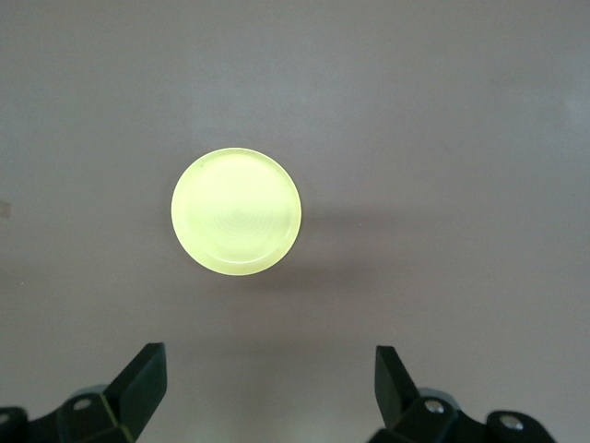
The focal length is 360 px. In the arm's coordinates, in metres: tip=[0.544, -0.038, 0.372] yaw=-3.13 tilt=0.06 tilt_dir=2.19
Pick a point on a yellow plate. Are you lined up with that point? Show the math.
Yellow plate: at (236, 205)
Going straight down, the gripper lands at: (278, 221)
Offset right in the picture ≈ -0.063 m
Offset up in the picture ≈ 0.026 m
Picture right, in the arm's axes = (cos(yaw), sin(yaw)) = (cos(-3.13), sin(-3.13)) = (-1.000, -0.012)
Picture up, in the arm's axes = (-sin(yaw), cos(yaw)) = (0.012, -1.000)
Move = offset right · picture right + offset up · picture up = -0.063 · (-1.000, -0.012) + 0.026 · (0.012, -1.000) = (0.063, -0.025) m
Goal = tip + move = (0.544, -0.038) + (0.063, -0.025) = (0.607, -0.063) m
Length of the move = √(0.063² + (-0.025)²) = 0.068 m
Lined up (within 0.02 m)? 0.068 ≥ 0.02, so no
